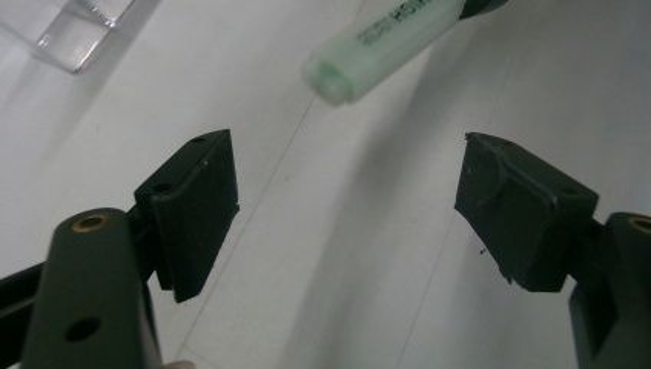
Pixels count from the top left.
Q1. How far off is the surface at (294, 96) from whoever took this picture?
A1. Maybe 18.7 centimetres.

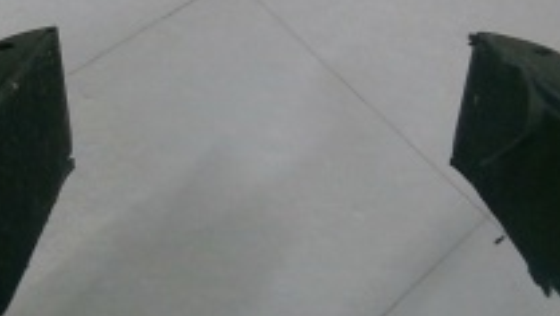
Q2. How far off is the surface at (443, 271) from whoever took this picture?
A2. Maybe 13.9 centimetres.

